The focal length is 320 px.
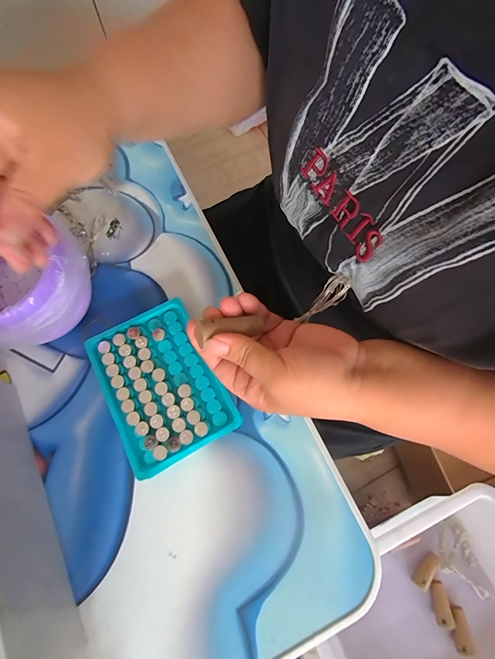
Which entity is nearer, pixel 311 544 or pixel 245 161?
pixel 311 544

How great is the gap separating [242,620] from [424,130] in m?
0.350

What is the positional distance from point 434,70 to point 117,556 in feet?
1.265

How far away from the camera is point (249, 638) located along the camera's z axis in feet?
0.782

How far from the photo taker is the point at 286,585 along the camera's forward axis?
248 millimetres

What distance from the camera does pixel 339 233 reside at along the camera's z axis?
223 millimetres

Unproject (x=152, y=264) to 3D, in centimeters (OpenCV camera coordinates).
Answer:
(-10.0, -6.9, 33.7)

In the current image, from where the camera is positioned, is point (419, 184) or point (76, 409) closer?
point (419, 184)

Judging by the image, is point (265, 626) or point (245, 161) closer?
point (265, 626)

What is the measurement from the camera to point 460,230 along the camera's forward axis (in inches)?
6.35

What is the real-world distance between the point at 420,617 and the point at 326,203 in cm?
57.5

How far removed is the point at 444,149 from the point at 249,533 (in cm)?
29.2

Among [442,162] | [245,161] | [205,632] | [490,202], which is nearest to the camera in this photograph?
[490,202]

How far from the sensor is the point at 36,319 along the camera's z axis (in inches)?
9.68

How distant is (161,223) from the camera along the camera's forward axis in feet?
1.156

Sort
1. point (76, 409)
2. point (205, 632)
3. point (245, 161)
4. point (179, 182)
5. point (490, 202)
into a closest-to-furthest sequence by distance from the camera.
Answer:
point (490, 202) < point (205, 632) < point (76, 409) < point (179, 182) < point (245, 161)

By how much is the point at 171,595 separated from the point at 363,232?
30.3 centimetres

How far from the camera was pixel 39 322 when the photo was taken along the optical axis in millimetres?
249

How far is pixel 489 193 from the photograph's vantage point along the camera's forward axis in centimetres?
15.2

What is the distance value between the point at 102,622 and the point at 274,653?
131 millimetres

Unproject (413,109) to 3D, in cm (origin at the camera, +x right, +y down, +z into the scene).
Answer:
(9.3, -12.3, 17.9)

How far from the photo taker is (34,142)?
172mm

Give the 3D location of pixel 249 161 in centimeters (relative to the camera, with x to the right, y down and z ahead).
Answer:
(0.7, -53.2, 101.1)
